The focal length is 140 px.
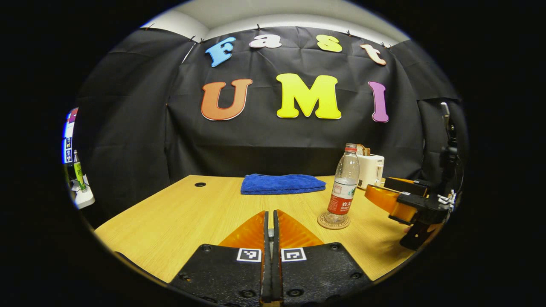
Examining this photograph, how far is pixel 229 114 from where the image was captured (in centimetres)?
65.0

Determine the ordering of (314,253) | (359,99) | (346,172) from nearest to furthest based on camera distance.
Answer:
(314,253) → (346,172) → (359,99)

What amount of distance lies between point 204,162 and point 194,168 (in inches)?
3.37

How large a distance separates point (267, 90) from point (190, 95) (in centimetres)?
46.4

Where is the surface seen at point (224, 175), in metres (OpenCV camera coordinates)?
(-0.252, 0.113, 0.681)

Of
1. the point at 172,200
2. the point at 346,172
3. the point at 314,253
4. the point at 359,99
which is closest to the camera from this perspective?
the point at 314,253

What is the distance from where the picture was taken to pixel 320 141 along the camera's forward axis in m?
0.63

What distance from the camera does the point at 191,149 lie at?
2.188ft

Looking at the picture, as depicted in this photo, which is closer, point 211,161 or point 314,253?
point 314,253

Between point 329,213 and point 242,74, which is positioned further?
point 242,74

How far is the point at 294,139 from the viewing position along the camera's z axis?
2.084 ft

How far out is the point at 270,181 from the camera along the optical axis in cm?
53.5

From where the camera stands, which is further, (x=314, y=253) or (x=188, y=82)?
(x=188, y=82)

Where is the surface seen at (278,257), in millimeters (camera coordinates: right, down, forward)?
(4, 72, 63)

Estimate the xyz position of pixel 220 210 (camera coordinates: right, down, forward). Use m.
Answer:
(-0.145, 0.173, 0.335)

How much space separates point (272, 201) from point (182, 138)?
64.1 centimetres

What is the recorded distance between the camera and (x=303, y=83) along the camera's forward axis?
606 mm

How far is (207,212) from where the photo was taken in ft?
1.02

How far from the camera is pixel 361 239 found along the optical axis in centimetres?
18.8

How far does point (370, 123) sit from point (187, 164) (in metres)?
1.06

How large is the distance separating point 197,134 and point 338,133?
0.73 meters

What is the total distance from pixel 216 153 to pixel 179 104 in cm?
43.1

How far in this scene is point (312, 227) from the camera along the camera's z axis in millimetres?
266
